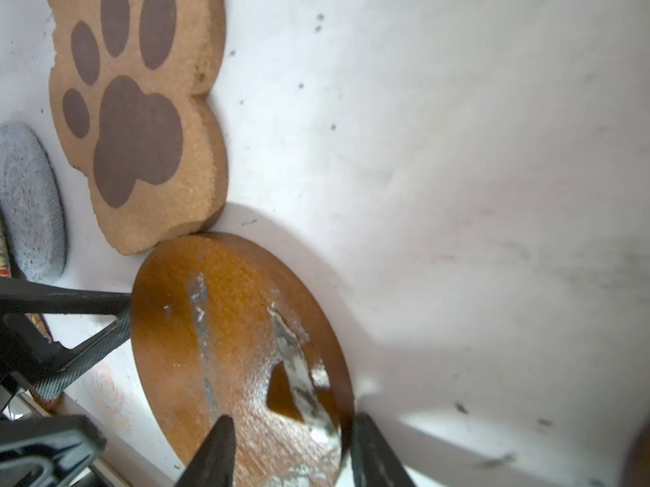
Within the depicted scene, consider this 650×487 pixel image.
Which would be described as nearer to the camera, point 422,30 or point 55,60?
point 422,30

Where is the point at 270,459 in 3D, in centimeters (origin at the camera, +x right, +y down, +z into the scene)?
(-1.9, 7.1, 9.9)

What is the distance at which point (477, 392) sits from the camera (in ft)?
0.253

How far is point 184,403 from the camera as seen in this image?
0.118m

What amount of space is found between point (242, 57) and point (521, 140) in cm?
7.9

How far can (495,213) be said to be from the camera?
70mm

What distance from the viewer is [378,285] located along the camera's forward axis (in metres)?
0.085

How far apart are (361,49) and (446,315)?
6.5 cm

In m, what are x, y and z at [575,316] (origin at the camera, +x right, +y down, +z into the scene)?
(0.051, 0.014, 0.067)

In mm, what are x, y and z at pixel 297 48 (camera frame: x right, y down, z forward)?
(-8, -50, 85)

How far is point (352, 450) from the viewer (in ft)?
0.287

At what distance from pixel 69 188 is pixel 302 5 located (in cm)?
16.6

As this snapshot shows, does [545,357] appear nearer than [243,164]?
Yes

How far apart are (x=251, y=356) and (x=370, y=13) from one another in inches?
3.74

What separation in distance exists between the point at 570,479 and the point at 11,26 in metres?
0.304

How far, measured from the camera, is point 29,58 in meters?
0.158

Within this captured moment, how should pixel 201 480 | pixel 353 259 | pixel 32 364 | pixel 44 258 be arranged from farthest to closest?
pixel 44 258 > pixel 32 364 > pixel 353 259 > pixel 201 480

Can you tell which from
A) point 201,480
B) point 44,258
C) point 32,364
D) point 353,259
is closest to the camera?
point 201,480

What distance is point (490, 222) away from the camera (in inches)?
2.79

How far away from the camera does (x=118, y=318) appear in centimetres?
13.4

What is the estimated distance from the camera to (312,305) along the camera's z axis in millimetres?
91

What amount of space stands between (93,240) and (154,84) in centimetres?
10.1

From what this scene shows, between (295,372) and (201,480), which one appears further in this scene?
(295,372)
